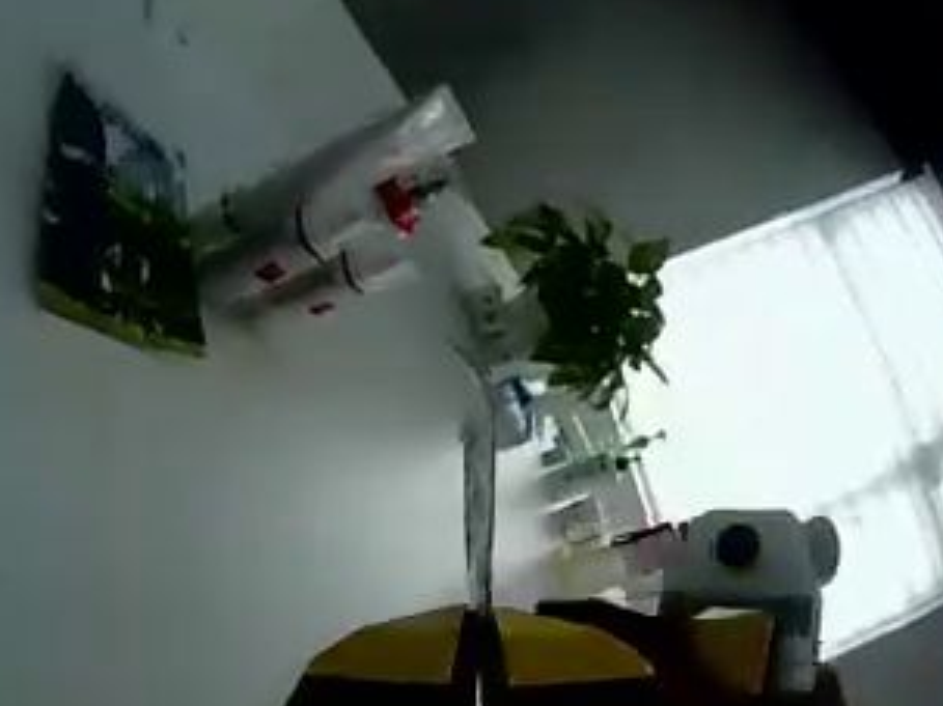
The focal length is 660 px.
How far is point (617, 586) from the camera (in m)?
1.067
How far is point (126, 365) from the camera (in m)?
0.289
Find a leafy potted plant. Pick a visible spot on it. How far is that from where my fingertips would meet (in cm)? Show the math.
Where the fingertips would meet: at (455, 563), depth ≈ 12.4 cm
Leafy potted plant: at (586, 312), depth ≈ 112.5 cm
Forward = object depth - fingertip depth = 112.5 - 12.4 = 100.1 cm
Right of the fingertips ≈ 20.7 cm
Down from the fingertips ≈ -4.6 cm
Distance = √(forward² + right² + down²) = √(100.1² + 20.7² + (-4.6)²) = 102.3 cm
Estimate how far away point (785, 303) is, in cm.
242.8
